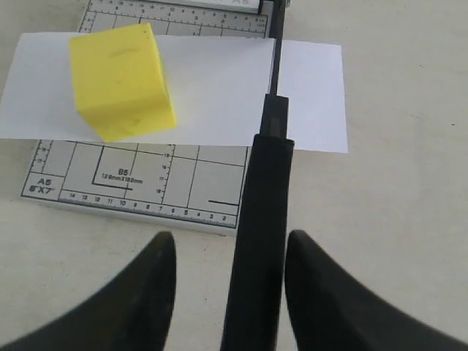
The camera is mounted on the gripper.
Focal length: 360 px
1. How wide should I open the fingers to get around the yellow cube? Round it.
About 6 cm.
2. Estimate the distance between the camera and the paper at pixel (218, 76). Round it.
About 32 cm.
